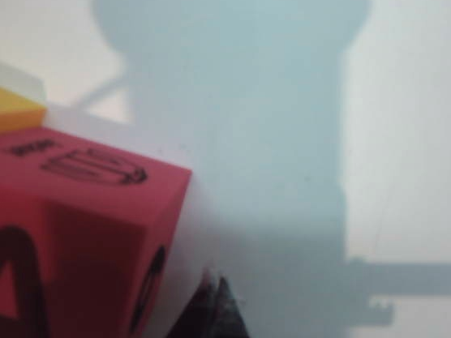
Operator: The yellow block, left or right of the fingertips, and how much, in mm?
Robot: 59 mm left.
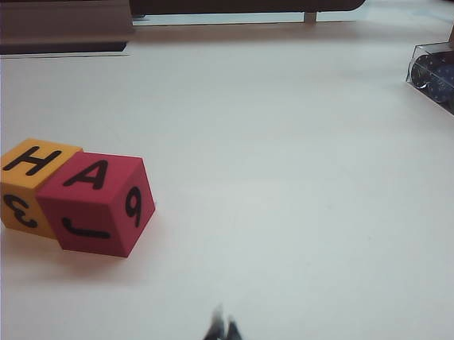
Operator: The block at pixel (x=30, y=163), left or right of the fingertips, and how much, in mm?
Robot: 156 mm left.
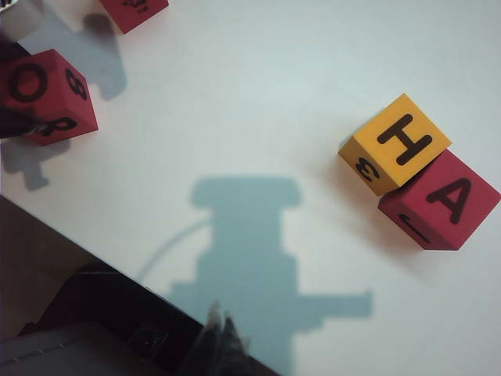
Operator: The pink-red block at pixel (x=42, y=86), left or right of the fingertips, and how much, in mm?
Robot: 153 mm left.
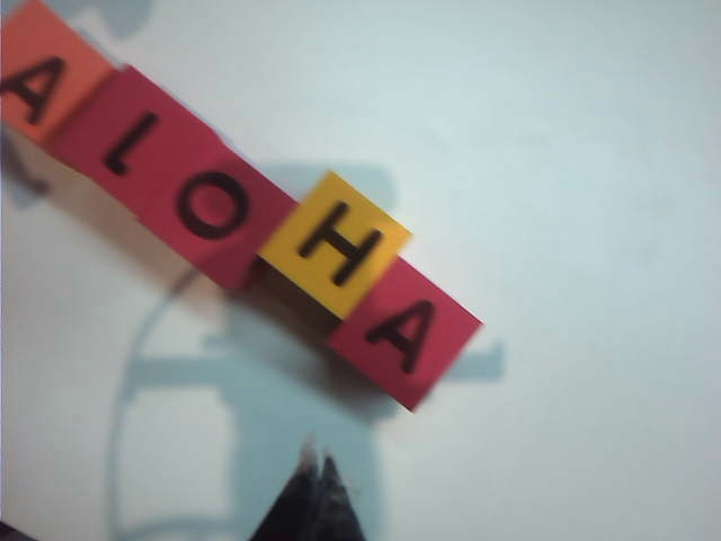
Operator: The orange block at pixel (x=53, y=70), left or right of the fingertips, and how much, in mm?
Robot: 133 mm left.
